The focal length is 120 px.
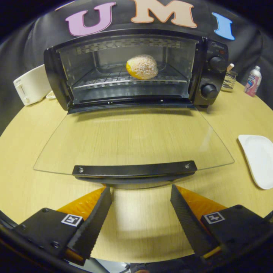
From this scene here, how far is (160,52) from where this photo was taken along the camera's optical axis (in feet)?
1.000

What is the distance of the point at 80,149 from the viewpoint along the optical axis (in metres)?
0.199

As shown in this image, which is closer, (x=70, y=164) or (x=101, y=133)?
(x=70, y=164)

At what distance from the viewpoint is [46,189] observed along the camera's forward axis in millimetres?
145

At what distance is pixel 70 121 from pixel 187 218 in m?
0.285

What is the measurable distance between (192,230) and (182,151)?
143 millimetres

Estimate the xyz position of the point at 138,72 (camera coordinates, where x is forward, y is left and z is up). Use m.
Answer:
(0.178, -0.003, 0.121)

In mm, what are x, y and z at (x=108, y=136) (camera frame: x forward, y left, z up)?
(215, 49, 0)

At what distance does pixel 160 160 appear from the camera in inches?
7.06

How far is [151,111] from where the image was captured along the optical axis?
26.1cm

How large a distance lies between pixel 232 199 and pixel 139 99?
0.262 m

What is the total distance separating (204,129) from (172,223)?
0.646 ft

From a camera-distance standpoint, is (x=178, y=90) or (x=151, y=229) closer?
(x=151, y=229)

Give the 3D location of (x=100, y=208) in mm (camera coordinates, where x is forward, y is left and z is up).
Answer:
(96, 35, -77)

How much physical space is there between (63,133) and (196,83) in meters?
0.291

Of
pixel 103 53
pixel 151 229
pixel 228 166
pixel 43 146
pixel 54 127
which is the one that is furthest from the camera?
pixel 103 53

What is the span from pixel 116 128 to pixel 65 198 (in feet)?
0.535

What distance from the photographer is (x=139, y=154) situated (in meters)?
0.188

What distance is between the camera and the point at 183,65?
0.738 ft

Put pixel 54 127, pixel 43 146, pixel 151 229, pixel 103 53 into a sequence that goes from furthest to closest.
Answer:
pixel 103 53, pixel 54 127, pixel 43 146, pixel 151 229

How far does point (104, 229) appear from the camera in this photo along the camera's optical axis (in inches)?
4.34

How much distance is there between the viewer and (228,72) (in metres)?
0.306
